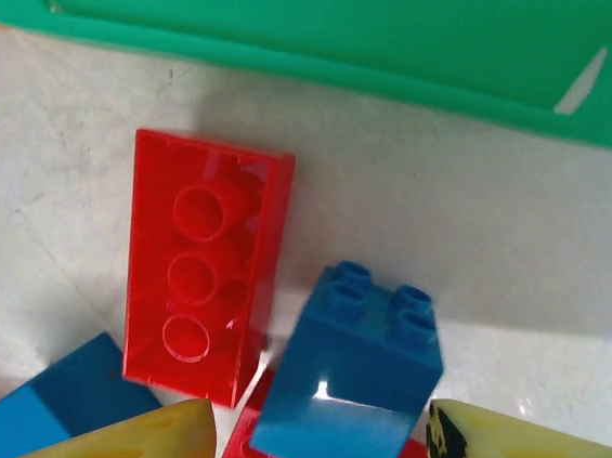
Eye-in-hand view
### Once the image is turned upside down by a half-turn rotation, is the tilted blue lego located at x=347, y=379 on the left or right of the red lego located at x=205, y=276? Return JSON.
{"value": "left"}

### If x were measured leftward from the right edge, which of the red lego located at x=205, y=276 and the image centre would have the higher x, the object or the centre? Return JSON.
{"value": "the object"}

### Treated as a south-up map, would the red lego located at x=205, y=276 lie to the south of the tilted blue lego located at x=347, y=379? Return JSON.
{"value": "yes"}

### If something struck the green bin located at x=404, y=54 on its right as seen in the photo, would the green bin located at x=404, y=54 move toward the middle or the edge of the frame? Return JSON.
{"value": "the middle"}

